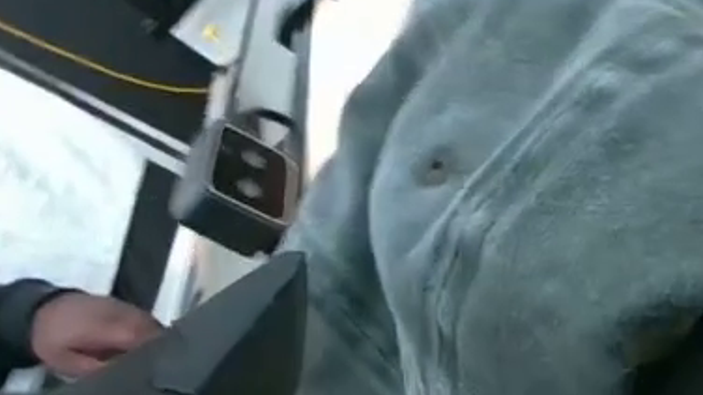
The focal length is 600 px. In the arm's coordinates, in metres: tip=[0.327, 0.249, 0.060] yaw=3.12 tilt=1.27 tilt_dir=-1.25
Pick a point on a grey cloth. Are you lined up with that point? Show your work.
Grey cloth: pixel (612, 167)
Spot straight below the gripper: (434, 271)
Offset right in the image ≈ 0.039 m
Offset up in the image ≈ -0.005 m (measured in the arm's xy plane; from this camera angle, the point appears above the landing spot)
Image right, in the arm's axes = (cos(yaw), sin(yaw)) = (cos(3.12), sin(3.12)) = (-1.000, 0.022)
Image up, in the arm's axes = (-sin(yaw), cos(yaw)) = (-0.022, -1.000)
Move = offset right · image right + offset up · image up = 0.039 · (-1.000, 0.022) + (-0.005) · (-0.022, -1.000) = (-0.039, 0.006) m
New position = tip + move = (0.327, 0.249) + (-0.039, 0.006) = (0.288, 0.255) m
Distance to move = √((-0.039)² + 0.006²) = 0.039 m
Lined up (within 0.02 m)? 0.039 ≥ 0.02, so no
